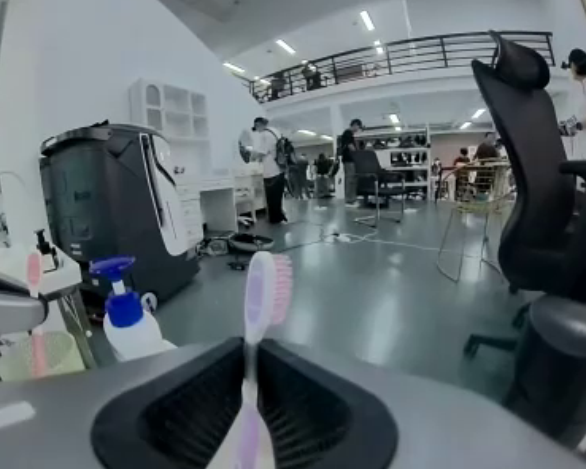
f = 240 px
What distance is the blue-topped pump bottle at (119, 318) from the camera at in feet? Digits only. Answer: 0.5
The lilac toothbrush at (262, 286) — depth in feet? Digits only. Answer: 0.3
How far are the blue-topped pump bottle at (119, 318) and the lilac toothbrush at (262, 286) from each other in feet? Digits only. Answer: 0.5
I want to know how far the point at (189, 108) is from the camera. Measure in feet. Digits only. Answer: 8.1
